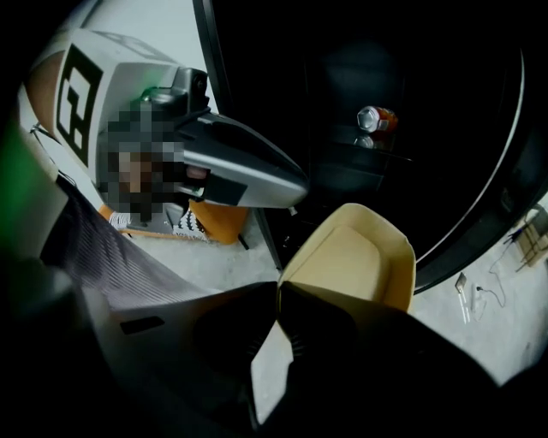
Can you see whether point 193,187 or point 235,214 is farther from the camera? Answer: Point 235,214
Depth reading at point 277,188? Answer: Roughly 3.1 in
Tell me the distance from the viewpoint to point 228,243. Answer: Roughly 24.4 in
distance camera point 194,232 Answer: Roughly 20.8 in
Under 8 in from the camera, point 348,190? Answer yes or no. Answer: No
Let me know the depth of point 324,167. Answer: Roughly 17.8 in
Compute the norm of the vector from point 193,187 to point 277,188. Answer: Roughly 2.0 in
